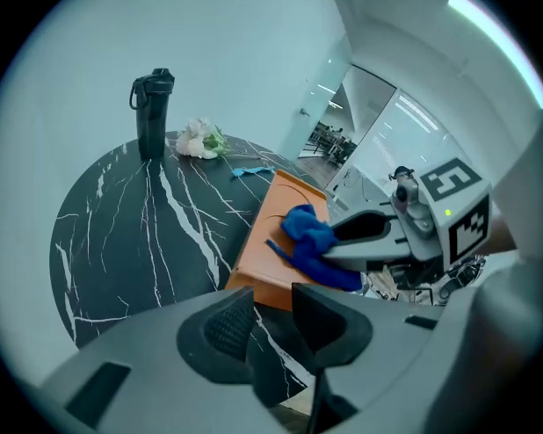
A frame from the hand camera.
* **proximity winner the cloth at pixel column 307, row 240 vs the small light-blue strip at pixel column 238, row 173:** The cloth
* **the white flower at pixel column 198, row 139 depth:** 0.289 meters
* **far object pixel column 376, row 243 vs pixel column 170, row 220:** Pixel column 170, row 220
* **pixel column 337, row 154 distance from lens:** 3.791 meters
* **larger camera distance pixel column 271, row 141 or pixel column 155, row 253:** Pixel column 271, row 141
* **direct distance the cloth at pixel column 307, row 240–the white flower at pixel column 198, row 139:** 0.355 meters
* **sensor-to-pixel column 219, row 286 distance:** 0.161 meters
